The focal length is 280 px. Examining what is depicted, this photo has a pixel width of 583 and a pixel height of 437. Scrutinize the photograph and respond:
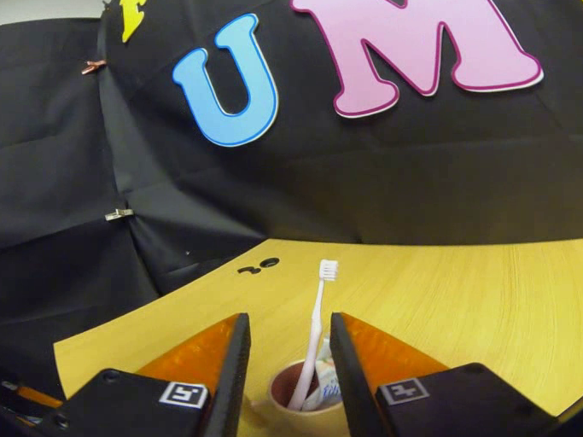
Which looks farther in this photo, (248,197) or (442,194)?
(248,197)

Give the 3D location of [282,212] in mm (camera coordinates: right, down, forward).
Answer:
(-23, -15, 690)

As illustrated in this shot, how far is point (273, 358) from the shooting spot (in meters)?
0.335

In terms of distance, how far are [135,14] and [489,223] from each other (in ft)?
3.791

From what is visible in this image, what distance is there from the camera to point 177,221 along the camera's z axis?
0.835 m

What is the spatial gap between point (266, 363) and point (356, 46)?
56.5 cm

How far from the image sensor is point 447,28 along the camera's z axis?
0.878 feet

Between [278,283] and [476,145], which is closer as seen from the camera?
[476,145]

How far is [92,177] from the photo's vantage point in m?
0.814

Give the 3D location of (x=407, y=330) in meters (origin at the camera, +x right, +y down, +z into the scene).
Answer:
(0.157, 0.173, 0.322)

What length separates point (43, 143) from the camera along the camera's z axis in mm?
646

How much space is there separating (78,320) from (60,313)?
8.0cm

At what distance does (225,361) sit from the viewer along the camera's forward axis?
0.096 meters

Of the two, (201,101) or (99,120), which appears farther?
(99,120)

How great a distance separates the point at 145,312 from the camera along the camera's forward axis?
1.885 feet

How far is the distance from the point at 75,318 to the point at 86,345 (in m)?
0.474

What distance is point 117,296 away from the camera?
0.893 meters
